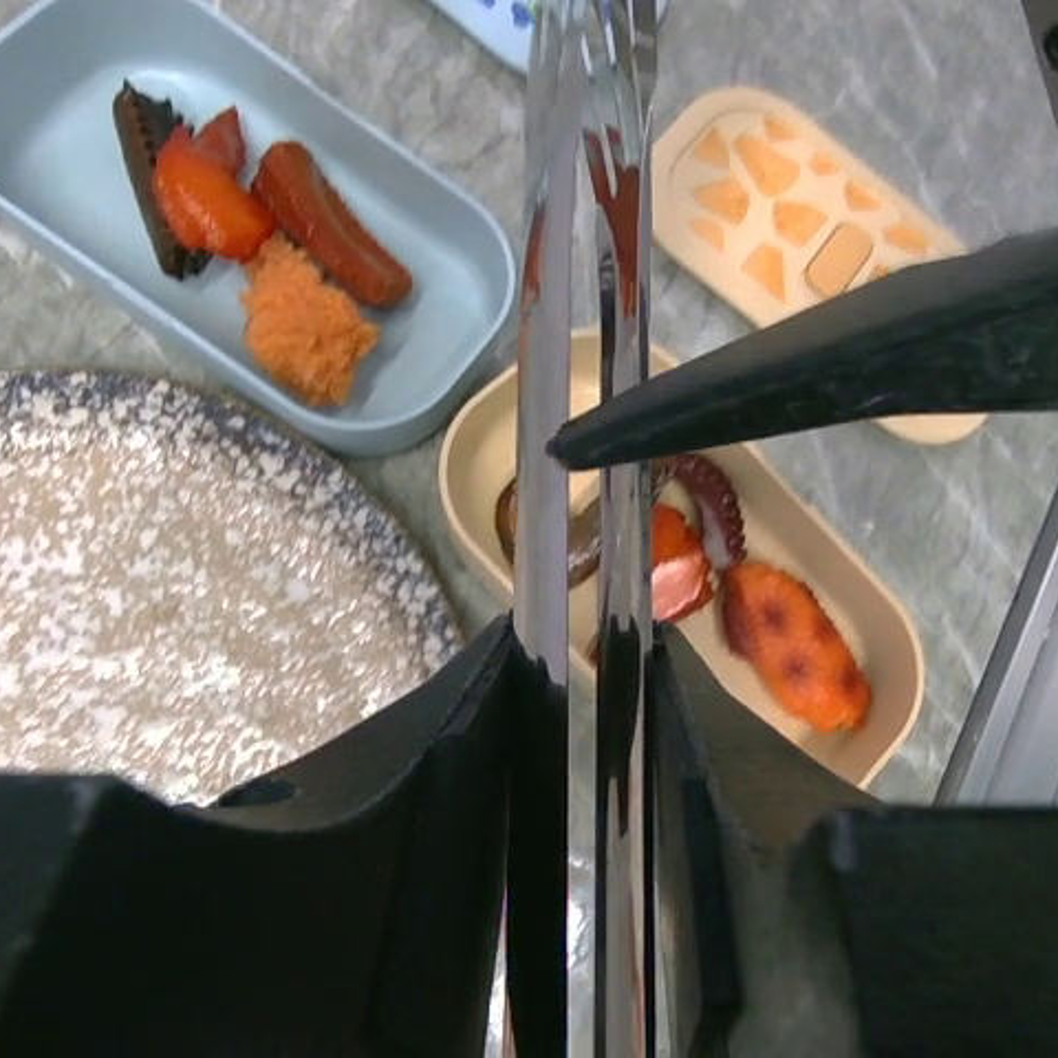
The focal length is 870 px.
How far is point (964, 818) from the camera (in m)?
0.03
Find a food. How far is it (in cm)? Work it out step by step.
Pixel: (311, 214)
Opposite edges: (265, 154), (391, 305)
Size in pixels = sqrt((391 - 265)**2 + (305 - 154)**2) = 197 px
Physical size ~ 7.0 cm
Depth = focal length * physical size / size in pixels = 870 * 7.0 / 197 = 30.9 cm
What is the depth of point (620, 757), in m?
0.11
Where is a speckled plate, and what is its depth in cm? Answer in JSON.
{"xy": [170, 596], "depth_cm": 28.9}
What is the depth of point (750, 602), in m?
0.32
